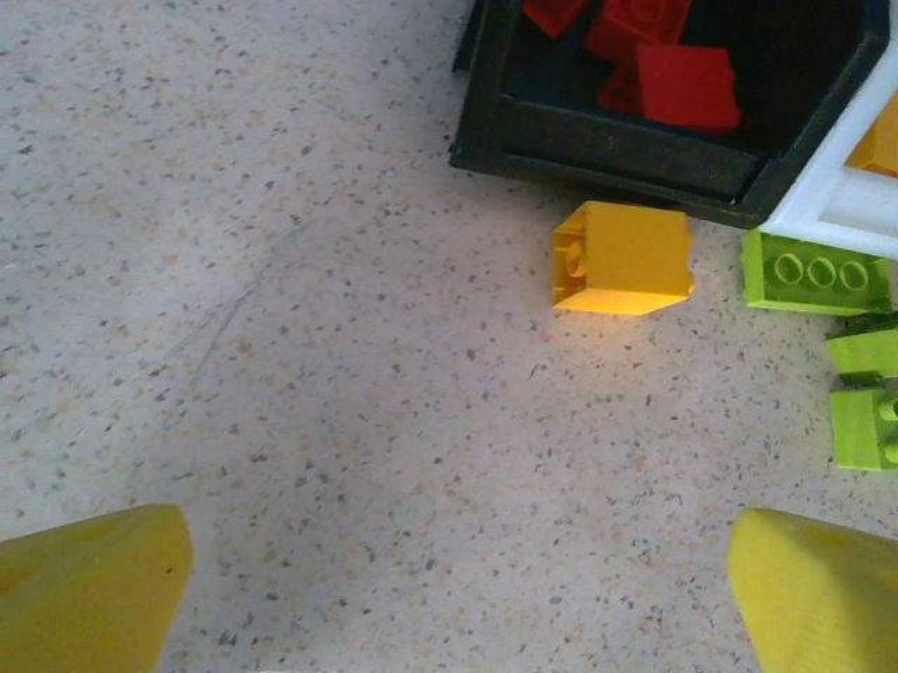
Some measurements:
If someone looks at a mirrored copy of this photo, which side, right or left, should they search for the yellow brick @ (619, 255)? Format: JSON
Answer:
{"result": "left"}
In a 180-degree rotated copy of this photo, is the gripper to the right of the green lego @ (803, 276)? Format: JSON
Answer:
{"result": "yes"}
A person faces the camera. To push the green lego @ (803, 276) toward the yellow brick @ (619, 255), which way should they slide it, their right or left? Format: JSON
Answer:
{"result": "right"}
